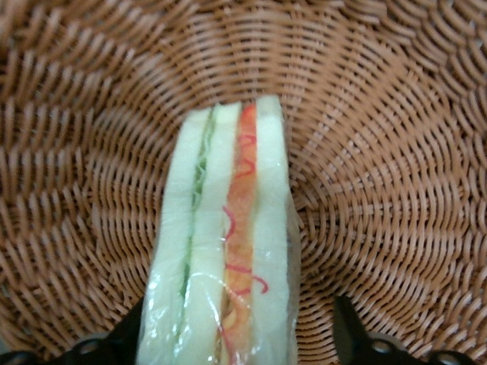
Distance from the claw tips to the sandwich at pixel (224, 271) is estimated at 0.063 meters.
